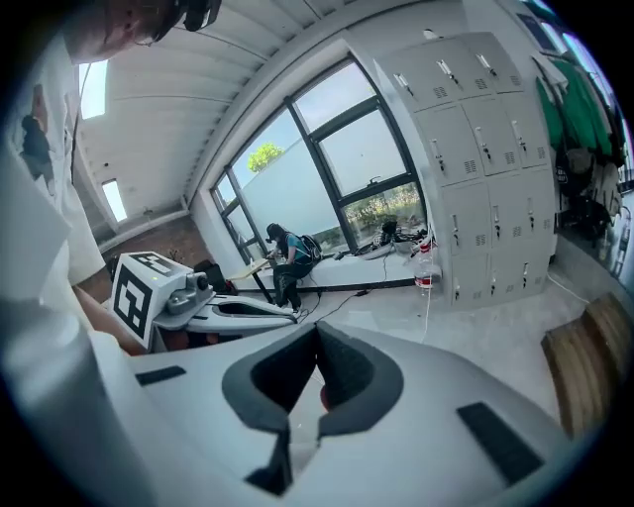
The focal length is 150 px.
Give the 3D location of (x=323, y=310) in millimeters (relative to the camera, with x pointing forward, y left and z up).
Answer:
(1680, -69, -695)

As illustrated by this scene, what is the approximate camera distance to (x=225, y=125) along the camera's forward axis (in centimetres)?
144.7

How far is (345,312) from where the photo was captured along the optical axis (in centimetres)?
150.5

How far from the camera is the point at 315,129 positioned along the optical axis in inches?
55.51

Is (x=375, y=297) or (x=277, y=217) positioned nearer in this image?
(x=375, y=297)

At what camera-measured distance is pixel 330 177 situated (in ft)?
5.30

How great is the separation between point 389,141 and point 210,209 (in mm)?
3326

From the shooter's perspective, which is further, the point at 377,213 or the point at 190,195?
the point at 190,195

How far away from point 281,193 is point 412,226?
1.73 m

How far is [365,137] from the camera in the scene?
1278 millimetres

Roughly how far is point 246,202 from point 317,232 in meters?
1.46

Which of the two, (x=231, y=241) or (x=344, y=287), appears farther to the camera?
(x=231, y=241)

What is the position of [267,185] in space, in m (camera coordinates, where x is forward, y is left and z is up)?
(2.062, 0.739, 0.979)

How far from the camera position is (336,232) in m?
1.91

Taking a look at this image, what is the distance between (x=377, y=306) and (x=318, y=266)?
911 millimetres

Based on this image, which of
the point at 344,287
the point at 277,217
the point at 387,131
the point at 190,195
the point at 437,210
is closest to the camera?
the point at 437,210

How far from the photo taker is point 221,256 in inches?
123.05

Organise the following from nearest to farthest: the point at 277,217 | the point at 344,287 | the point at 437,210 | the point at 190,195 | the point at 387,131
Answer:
the point at 437,210, the point at 387,131, the point at 344,287, the point at 277,217, the point at 190,195

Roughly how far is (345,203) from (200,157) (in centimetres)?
259.0

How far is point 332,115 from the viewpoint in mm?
1281

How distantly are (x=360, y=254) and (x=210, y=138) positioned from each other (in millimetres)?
2735

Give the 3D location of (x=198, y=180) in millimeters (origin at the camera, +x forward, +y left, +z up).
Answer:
(2235, 2256, 1340)

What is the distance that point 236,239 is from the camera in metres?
3.03
